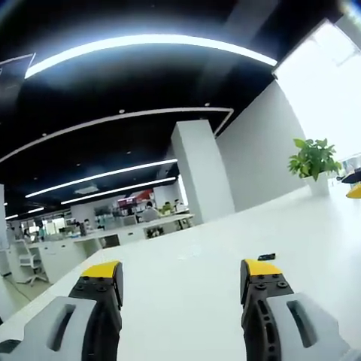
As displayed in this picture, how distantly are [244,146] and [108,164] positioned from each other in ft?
10.746

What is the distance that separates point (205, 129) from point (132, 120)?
53.83 inches

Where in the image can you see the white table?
(320,248)

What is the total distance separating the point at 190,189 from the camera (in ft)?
9.656

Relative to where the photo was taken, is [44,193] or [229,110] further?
[44,193]

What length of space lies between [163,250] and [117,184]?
166.50 inches

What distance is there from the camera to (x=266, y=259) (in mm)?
279

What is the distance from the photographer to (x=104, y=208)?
431.8 centimetres

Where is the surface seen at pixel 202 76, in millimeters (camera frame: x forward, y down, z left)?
(1932, -1507, -325)

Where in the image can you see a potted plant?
(314, 158)

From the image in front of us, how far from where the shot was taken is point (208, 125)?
3.002m

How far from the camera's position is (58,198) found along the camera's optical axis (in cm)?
406.6

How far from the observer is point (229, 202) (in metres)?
2.788

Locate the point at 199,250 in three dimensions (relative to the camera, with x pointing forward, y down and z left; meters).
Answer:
(0.505, 0.239, -0.067)

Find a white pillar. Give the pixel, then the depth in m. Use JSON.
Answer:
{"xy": [200, 173], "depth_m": 2.787}

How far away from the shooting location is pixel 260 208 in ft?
3.380

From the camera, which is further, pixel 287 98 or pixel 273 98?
pixel 273 98

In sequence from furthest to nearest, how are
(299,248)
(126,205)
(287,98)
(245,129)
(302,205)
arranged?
(126,205) → (245,129) → (287,98) → (302,205) → (299,248)

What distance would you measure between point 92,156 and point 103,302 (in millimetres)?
3737

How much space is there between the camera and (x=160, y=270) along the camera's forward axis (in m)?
0.402
